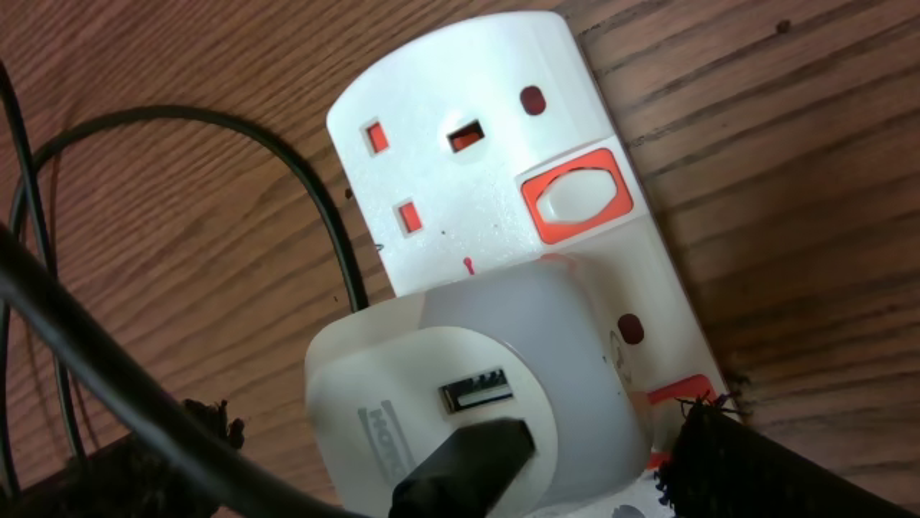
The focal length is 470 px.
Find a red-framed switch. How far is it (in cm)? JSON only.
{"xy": [578, 197], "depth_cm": 10.3}
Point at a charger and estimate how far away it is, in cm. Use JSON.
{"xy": [459, 468], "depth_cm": 6.5}
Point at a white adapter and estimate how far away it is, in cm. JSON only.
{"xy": [475, 376], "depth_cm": 7.9}
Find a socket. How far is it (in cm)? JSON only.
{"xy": [489, 171], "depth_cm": 10.8}
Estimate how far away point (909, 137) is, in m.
0.098
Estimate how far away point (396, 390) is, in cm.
8.6
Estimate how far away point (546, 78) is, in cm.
10.3
